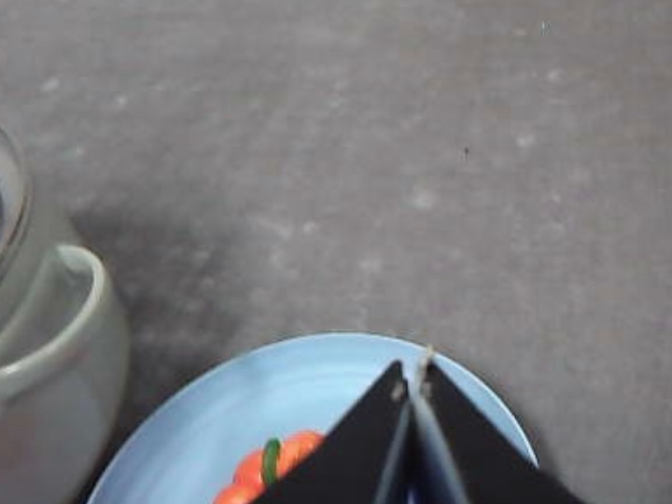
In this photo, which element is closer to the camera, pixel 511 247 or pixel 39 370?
pixel 39 370

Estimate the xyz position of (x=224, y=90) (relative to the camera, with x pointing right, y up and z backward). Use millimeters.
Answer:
(-89, 131, -645)

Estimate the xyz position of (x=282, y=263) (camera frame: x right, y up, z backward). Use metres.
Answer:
(-0.032, -0.007, -0.489)

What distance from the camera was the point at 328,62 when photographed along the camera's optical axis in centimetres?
65.0

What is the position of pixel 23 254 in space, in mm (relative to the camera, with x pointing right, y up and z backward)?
(-123, -1, -329)

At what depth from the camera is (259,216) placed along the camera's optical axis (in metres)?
0.53

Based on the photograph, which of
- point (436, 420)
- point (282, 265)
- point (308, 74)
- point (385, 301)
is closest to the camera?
point (436, 420)

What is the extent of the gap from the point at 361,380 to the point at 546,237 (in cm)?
14.7

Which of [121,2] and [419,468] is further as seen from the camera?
[121,2]

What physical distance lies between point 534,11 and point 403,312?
0.34 metres

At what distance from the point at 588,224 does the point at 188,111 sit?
0.33 metres

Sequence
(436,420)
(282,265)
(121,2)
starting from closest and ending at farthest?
1. (436,420)
2. (282,265)
3. (121,2)

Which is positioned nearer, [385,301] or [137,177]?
[385,301]

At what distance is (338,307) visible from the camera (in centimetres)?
45.5

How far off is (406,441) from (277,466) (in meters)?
0.21

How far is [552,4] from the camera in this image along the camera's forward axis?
656 mm

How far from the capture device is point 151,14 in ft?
2.52

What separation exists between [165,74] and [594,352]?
443 millimetres

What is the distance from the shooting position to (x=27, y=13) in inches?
32.19

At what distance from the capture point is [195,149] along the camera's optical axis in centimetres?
59.2

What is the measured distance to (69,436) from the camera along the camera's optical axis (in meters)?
0.35

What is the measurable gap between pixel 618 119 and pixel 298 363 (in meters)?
0.29

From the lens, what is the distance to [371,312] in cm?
44.7
